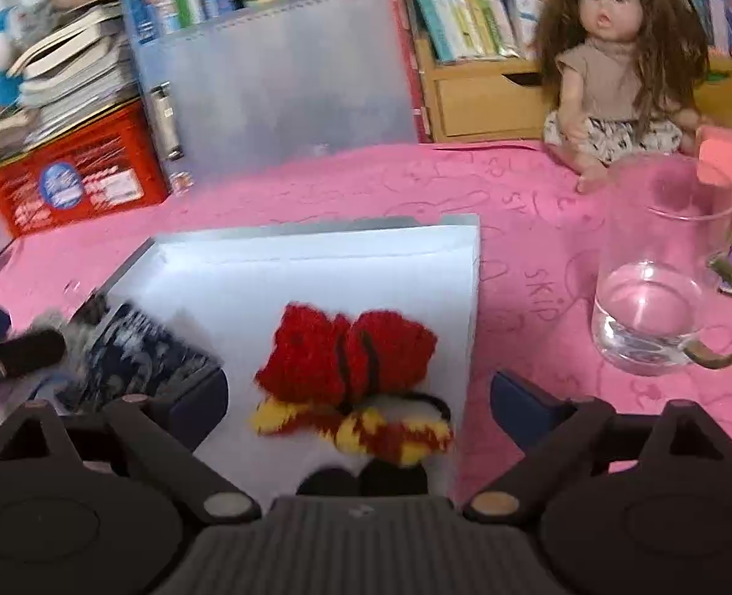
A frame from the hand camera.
For this image, determine the depth of the red-and-yellow knitted butterfly near (350, 370). (Unit: mm) Use a full sentence.

The red-and-yellow knitted butterfly near (350, 370) sits 215 millimetres from the camera.

From where this photo was taken, how far away is the point at (252, 355)? (Unit: mm) Use a full sentence.

From where the picture was taken, the point at (252, 355) is about 290 millimetres away.

Camera distance of the point at (389, 197)? (Unit: mm) Use a full sentence.

The point at (389, 197) has a depth from the camera of 430 millimetres.

At what distance from the camera does the point at (333, 227) appear? (Unit: mm) Use a full sentence.

The estimated depth of the point at (333, 227) from the camera is 353 millimetres.

Compute the depth of the point at (354, 315) in camera coordinates. (Unit: mm) Use a full sentence.

Measured from the camera, the point at (354, 315) is 303 millimetres away.

Checking: how far is the point at (638, 515) from my camera right now? (Unit: mm) Use a full sentence.

The range from the camera to the point at (638, 515) is 50 millimetres.

Compare the depth of the point at (721, 338) and the point at (297, 205). Which is farther? Use a full sentence.

Of the point at (721, 338) and the point at (297, 205), the one farther from the camera is the point at (297, 205).

